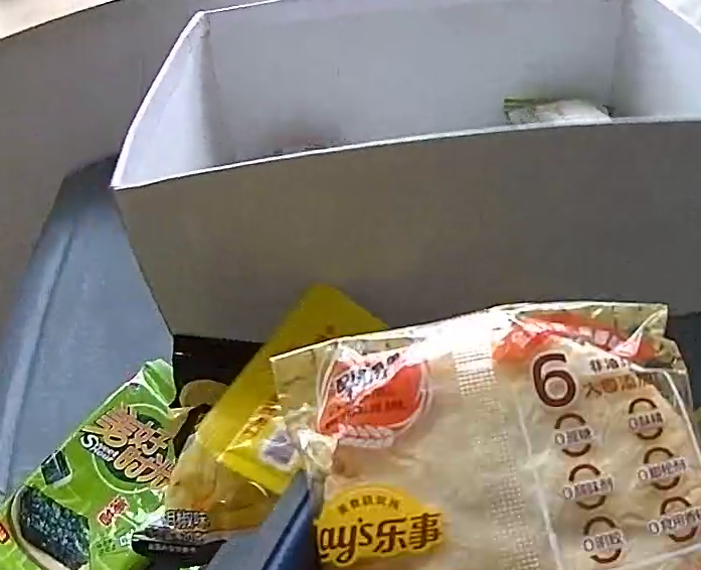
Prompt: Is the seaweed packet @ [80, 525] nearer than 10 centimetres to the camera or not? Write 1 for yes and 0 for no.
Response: 0

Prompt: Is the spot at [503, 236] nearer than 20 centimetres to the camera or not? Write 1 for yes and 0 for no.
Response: 0

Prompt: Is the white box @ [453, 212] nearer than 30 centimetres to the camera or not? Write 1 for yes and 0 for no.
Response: 1

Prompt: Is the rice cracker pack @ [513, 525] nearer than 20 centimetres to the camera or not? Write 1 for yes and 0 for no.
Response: 1

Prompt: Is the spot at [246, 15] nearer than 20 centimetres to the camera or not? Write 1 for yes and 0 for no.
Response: 0

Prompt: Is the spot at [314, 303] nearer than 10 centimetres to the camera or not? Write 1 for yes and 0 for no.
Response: 0

